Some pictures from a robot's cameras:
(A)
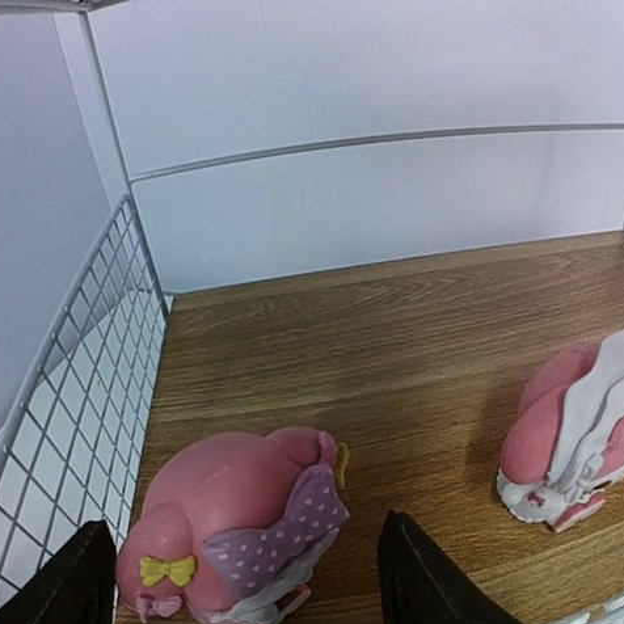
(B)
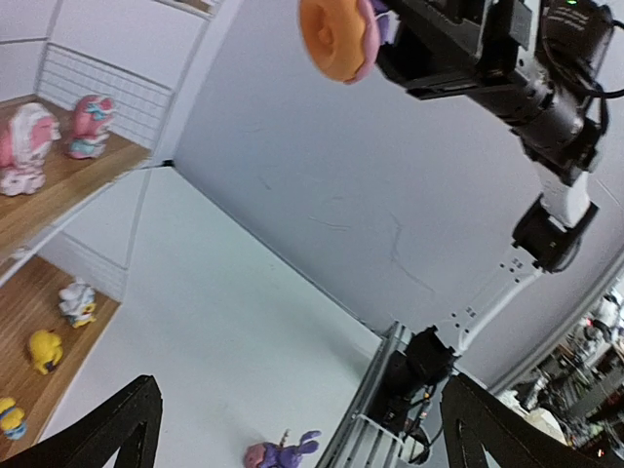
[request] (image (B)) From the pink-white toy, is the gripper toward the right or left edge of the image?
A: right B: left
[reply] A: right
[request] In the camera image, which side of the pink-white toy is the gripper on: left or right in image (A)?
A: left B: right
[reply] A: left
